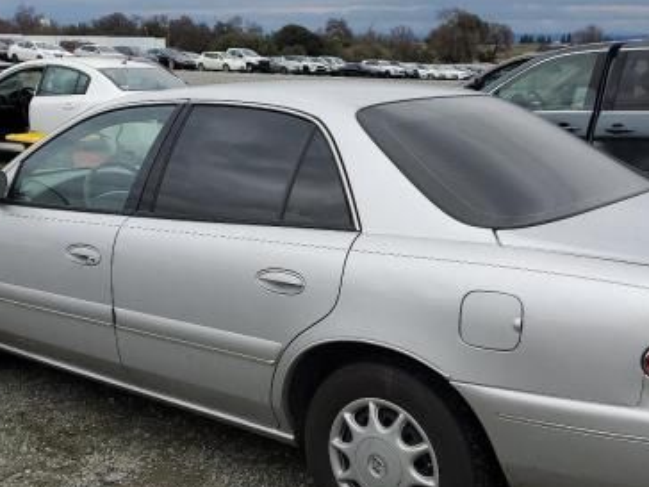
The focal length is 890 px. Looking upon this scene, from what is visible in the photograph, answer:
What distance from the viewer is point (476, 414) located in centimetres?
263

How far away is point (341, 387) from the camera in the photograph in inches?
116

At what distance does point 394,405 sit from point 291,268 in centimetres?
60

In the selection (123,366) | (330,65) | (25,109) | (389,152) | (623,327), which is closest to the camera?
(623,327)

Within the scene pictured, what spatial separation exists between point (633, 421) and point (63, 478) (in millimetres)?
2342

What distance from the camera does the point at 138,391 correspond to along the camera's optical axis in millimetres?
3783

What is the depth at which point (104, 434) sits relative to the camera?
4054 mm

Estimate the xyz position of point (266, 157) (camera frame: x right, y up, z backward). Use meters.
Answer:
(-0.21, 0.32, -3.38)

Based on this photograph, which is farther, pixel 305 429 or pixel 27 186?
pixel 27 186

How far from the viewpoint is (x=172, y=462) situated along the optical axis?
3764 mm

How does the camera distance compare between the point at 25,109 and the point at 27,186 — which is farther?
the point at 25,109

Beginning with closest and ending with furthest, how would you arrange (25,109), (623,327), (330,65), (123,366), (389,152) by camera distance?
(623,327) → (389,152) → (123,366) → (25,109) → (330,65)

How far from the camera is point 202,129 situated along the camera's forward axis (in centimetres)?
362

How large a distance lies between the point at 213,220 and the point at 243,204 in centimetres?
14

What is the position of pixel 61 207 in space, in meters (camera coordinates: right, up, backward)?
(-1.14, 0.15, -3.99)

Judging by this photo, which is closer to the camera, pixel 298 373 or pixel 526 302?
pixel 526 302

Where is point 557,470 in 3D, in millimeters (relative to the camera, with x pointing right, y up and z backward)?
(680, -660, -2538)

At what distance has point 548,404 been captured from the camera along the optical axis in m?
2.49

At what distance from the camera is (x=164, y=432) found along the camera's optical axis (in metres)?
4.05

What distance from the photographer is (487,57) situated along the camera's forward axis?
2728 inches

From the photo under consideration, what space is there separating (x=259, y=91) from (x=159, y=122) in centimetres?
48

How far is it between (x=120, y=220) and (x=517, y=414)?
1898 mm

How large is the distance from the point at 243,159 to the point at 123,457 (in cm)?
141
